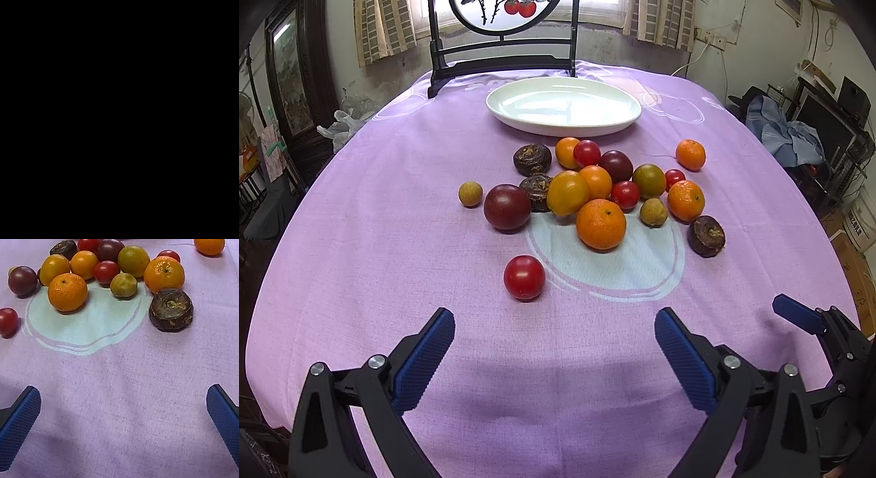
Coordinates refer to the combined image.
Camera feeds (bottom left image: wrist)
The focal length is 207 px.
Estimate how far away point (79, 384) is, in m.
0.162
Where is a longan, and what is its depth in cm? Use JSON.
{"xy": [124, 285], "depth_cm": 21.1}
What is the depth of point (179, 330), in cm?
18.5
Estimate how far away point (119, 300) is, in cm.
22.4
